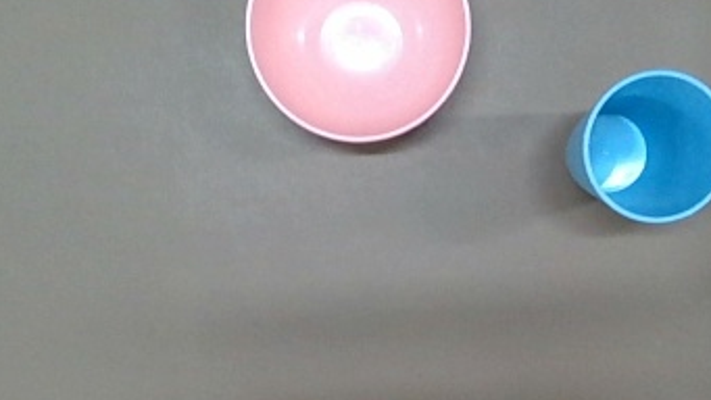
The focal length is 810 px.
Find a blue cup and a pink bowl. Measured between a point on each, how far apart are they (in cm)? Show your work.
Blue cup: at (649, 153), depth: about 53.8 cm
Pink bowl: at (357, 23), depth: about 52.2 cm
Gap across the image: about 21.1 cm
Depth gap = 53.8 - 52.2 = 1.6 cm
Straight-line distance = sqrt(gap across the image^2 + depth gap^2) = sqrt(21.1^2 + 1.6^2) = 21.2 cm
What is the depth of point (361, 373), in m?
0.558
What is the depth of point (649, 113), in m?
0.507
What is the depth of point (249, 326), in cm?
55.4
